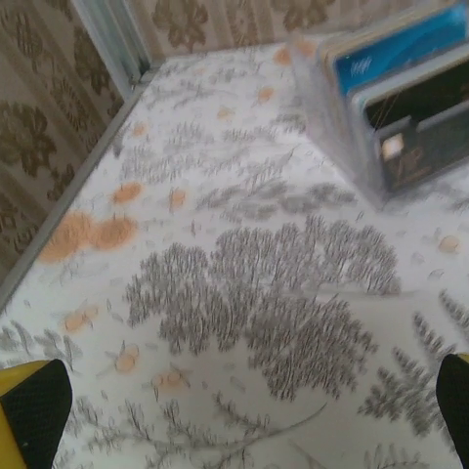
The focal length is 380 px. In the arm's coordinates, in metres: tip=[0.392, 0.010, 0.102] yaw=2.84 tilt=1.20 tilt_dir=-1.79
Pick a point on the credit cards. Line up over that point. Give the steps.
Credit cards: pixel (422, 94)
Going straight down, the gripper lands at: (295, 455)
Offset right in the picture ≈ 0.090 m
Offset up in the picture ≈ 0.156 m
Picture right, in the arm's axes = (cos(yaw), sin(yaw)) = (cos(2.84), sin(2.84)) = (-0.955, 0.297)
Picture up, in the arm's axes = (-sin(yaw), cos(yaw)) = (-0.297, -0.955)
Move = offset right × picture right + offset up × picture up = 0.090 × (-0.955, 0.297) + 0.156 × (-0.297, -0.955) = (-0.132, -0.122) m
Goal = tip + move = (0.392, 0.010) + (-0.132, -0.122) = (0.260, -0.112) m
Length of the move = √((-0.132)² + (-0.122)²) = 0.180 m
Lined up before moving (within 0.02 m)? 0.180 ≥ 0.02, so no
